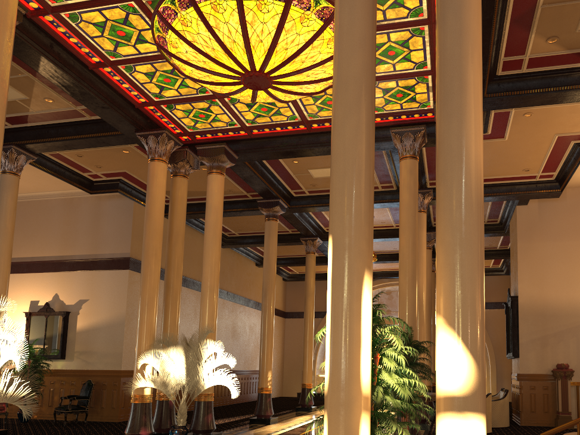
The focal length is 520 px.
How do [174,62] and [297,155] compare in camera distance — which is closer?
[174,62]

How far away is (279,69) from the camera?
781cm

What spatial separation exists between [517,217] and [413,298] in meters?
6.35

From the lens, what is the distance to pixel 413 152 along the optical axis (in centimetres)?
988

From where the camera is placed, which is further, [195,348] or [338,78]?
[195,348]

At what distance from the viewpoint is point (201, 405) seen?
969 cm

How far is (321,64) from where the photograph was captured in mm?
7910

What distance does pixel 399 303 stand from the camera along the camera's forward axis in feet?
30.1

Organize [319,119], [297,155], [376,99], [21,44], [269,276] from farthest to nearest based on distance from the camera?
[269,276]
[297,155]
[319,119]
[376,99]
[21,44]

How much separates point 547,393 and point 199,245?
11930mm

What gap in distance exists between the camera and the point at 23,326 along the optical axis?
48.5ft

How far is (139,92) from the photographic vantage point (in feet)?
31.9

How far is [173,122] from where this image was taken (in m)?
10.7

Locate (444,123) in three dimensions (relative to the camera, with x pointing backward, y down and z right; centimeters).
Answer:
(-396, -70, 115)

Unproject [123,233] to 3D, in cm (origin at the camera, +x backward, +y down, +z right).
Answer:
(-1463, 47, -448)

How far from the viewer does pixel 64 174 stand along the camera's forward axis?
44.2ft

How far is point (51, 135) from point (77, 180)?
2.74m

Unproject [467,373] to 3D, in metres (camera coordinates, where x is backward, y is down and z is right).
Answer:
(-3.36, 1.06, 1.23)

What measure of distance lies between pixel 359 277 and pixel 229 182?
10.5m

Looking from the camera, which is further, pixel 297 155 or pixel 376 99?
pixel 297 155

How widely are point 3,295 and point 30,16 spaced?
5622 mm

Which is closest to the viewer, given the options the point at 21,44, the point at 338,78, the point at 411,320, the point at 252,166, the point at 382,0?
the point at 338,78

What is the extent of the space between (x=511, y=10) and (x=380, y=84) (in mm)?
2434
